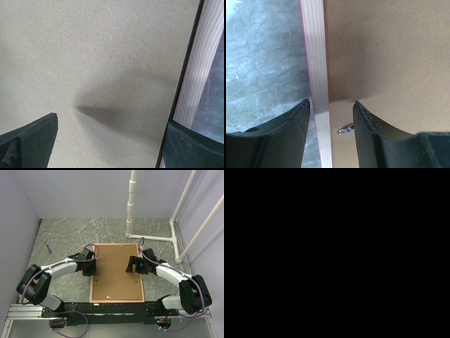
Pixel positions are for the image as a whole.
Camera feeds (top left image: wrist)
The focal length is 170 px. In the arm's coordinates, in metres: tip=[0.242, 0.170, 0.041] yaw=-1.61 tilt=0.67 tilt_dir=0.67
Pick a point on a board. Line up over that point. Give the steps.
Board: at (80, 60)
Going straight down, the gripper lands at: (111, 113)
Offset right in the image: about -0.031 m
Offset up in the image: about 0.045 m
Image right, in the arm's axes = (cos(yaw), sin(yaw)) = (cos(-1.61), sin(-1.61)) = (-0.039, -0.999)
Image up, in the arm's axes = (-sin(yaw), cos(yaw)) = (0.999, -0.039)
Move = offset right * image right + offset up * image up = -0.031 * (-0.039, -0.999) + 0.045 * (0.999, -0.039) = (0.046, 0.029) m
Goal = tip + move = (0.242, 0.170) + (0.046, 0.029) = (0.288, 0.199) m
Length of the move = sqrt(0.046^2 + 0.029^2) = 0.054 m
Already lined up (within 0.02 m)? 0.054 >= 0.02, so no
